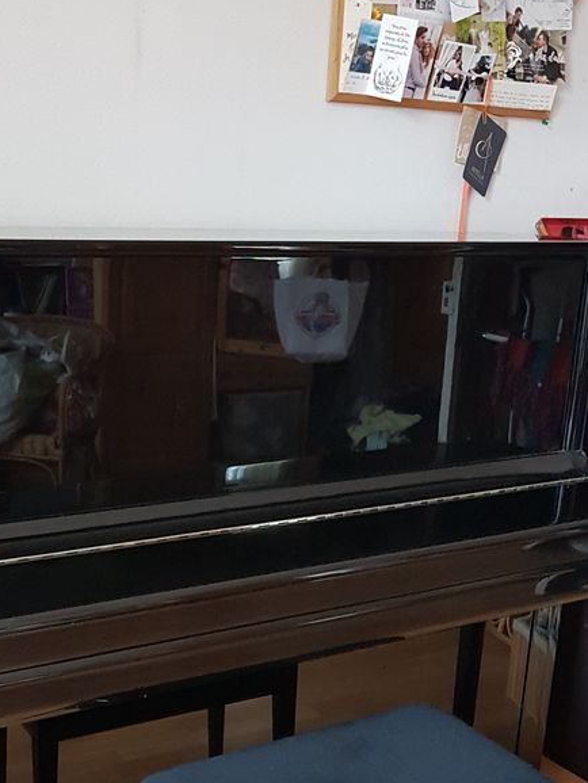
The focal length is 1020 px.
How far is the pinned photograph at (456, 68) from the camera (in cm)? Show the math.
Endpoints: (462, 43), (443, 102)
Real size ~ 13.1 cm
Size in pixels = sqrt((462 - 443)**2 + (102 - 43)**2) = 62 px
Depth = focal length * real size / size in pixels = 1020 * 13.1 / 62 = 215.5 cm
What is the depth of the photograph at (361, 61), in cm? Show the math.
Endpoints: (368, 18), (351, 93)
Real size ~ 14.9 cm
Size in pixels = sqrt((368 - 351)**2 + (93 - 18)**2) = 77 px
Depth = focal length * real size / size in pixels = 1020 * 14.9 / 77 = 197.4 cm
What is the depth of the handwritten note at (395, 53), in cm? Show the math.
Endpoints: (401, 16), (383, 100)
Real size ~ 16.9 cm
Size in pixels = sqrt((401 - 383)**2 + (100 - 16)**2) = 86 px
Depth = focal length * real size / size in pixels = 1020 * 16.9 / 86 = 200.4 cm
